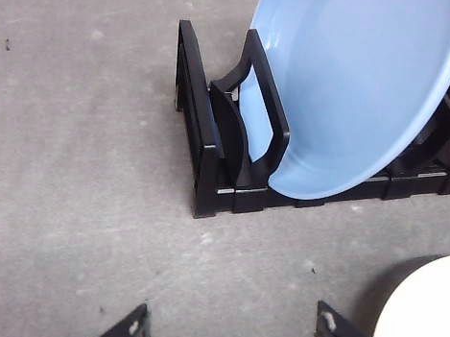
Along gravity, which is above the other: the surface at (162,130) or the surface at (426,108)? the surface at (426,108)
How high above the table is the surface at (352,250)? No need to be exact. 0 cm
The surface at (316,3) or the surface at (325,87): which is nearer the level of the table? the surface at (325,87)
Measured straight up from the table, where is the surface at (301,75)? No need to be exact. 6 cm
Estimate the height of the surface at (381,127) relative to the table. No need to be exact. 10 cm
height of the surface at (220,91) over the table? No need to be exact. 3 cm
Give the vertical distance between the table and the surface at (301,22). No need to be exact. 8 cm
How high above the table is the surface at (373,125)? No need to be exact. 10 cm
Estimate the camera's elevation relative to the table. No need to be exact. 28 cm
